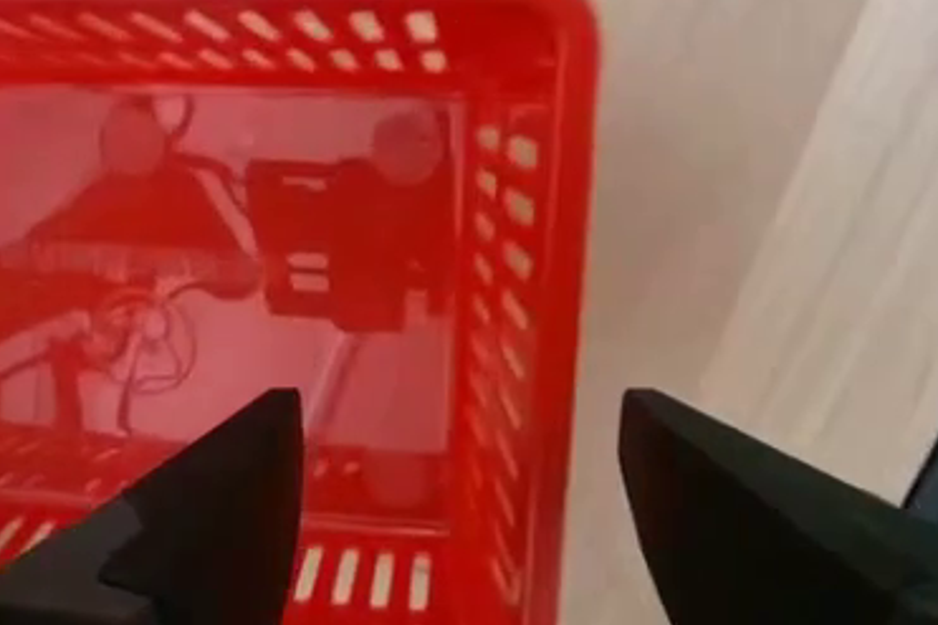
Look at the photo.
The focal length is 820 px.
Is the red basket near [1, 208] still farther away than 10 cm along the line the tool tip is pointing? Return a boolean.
false
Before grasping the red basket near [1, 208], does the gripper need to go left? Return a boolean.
true
